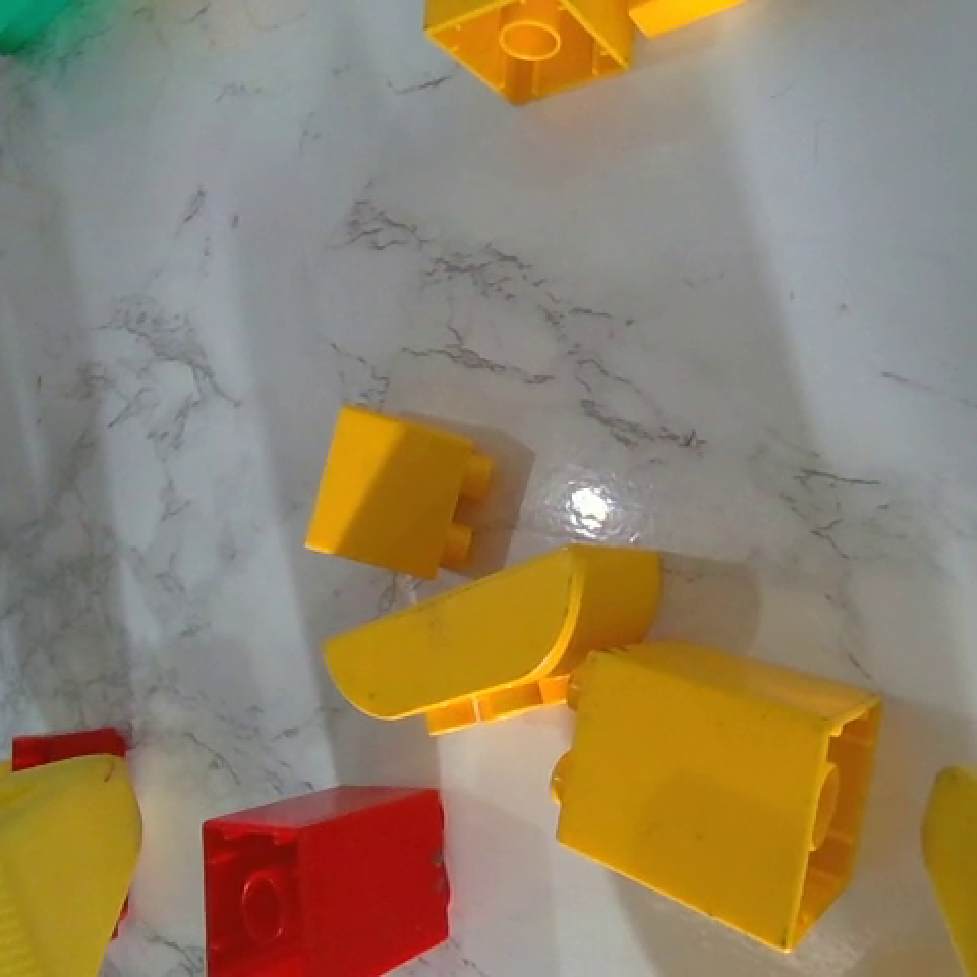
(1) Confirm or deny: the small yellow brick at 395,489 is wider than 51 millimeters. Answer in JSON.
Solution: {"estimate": false}
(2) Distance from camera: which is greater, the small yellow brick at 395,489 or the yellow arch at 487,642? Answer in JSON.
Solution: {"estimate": "small yellow brick"}
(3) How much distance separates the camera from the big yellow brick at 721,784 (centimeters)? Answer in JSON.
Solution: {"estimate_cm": 11.2}
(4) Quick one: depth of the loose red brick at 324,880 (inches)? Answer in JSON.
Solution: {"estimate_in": 5.9}
